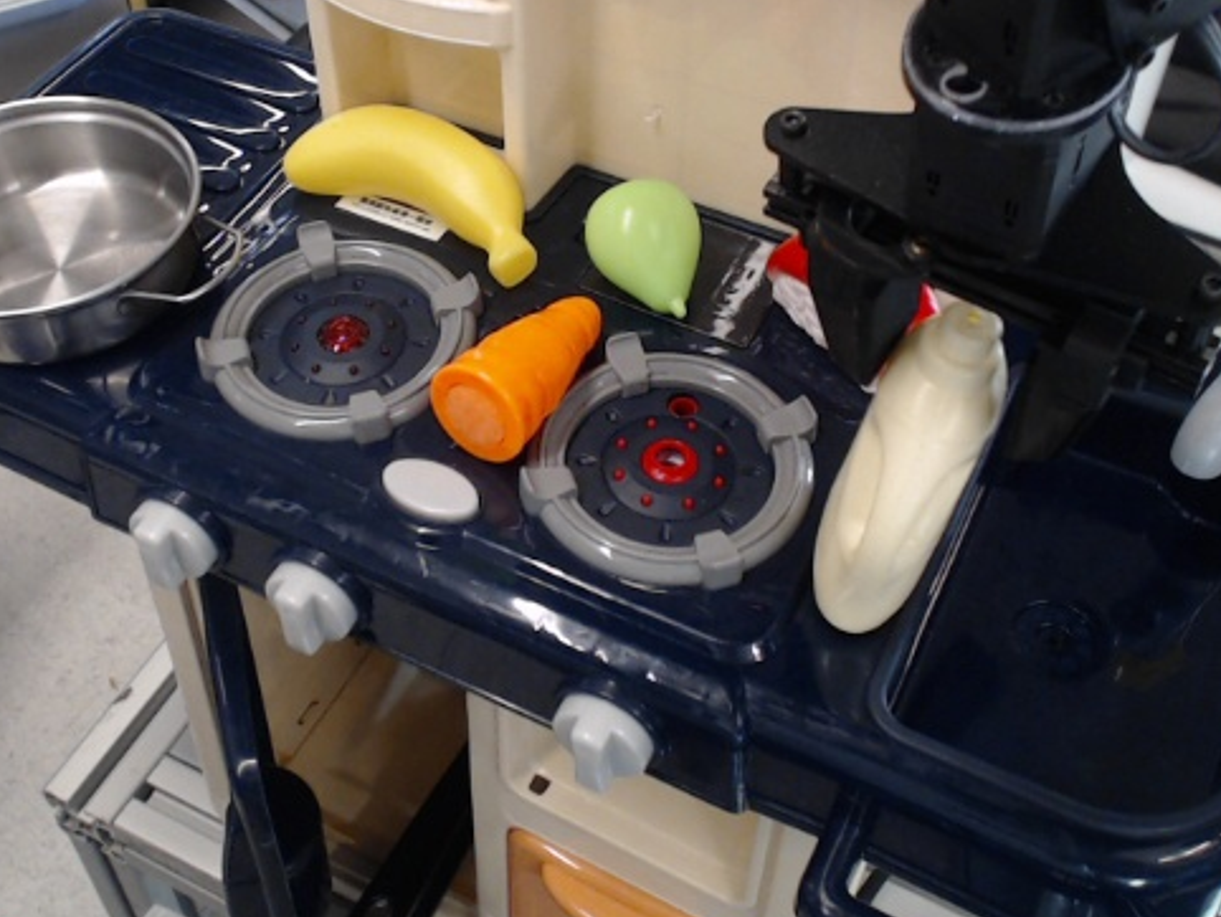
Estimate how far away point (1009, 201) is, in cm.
29.1
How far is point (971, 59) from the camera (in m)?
0.271
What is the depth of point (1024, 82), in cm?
26.1
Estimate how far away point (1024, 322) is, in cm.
32.7
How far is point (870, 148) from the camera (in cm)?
32.4
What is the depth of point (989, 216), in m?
0.298
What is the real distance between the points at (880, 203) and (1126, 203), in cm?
4.9
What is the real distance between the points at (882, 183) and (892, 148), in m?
0.010
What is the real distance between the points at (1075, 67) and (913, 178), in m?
0.047
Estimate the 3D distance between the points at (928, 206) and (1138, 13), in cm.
6.8
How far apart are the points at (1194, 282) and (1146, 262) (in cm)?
1.0
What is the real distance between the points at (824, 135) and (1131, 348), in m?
0.077
